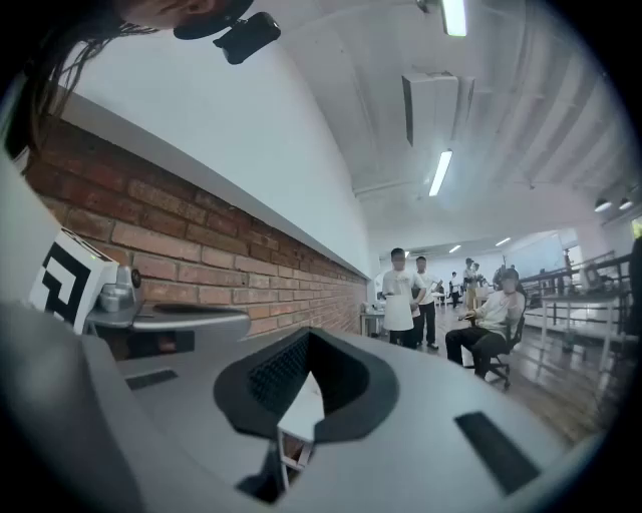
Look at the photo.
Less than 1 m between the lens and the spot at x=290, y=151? yep
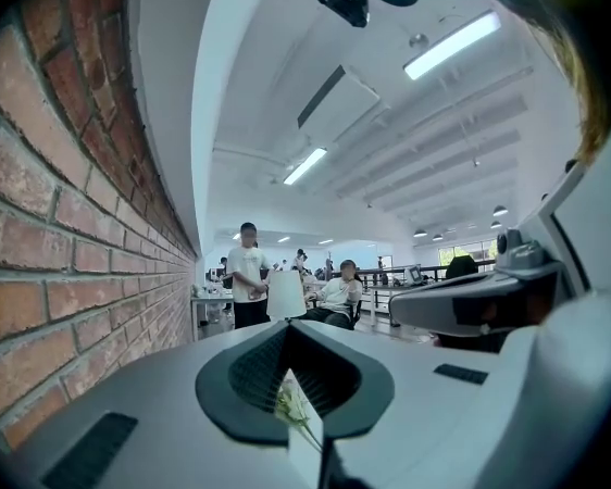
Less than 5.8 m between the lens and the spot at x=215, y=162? yep
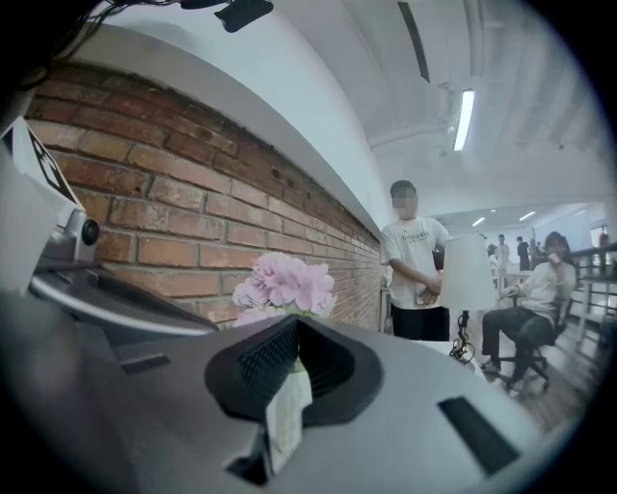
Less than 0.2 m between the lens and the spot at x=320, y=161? nope
